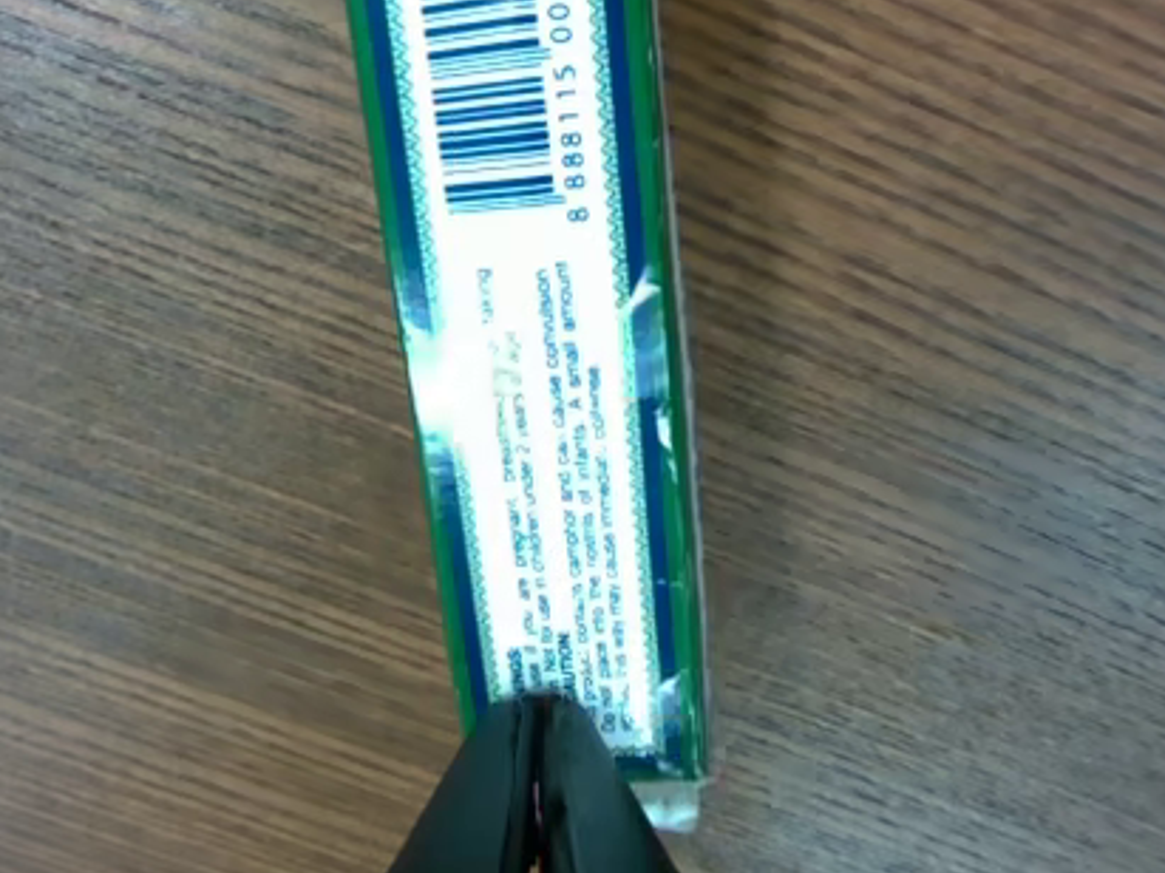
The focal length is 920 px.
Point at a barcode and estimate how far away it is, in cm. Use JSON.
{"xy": [520, 41], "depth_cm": 7.8}
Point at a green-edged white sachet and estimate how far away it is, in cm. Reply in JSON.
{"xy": [542, 437], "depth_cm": 8.7}
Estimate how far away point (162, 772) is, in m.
0.135
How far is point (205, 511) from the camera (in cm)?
12.3
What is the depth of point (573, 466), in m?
0.088
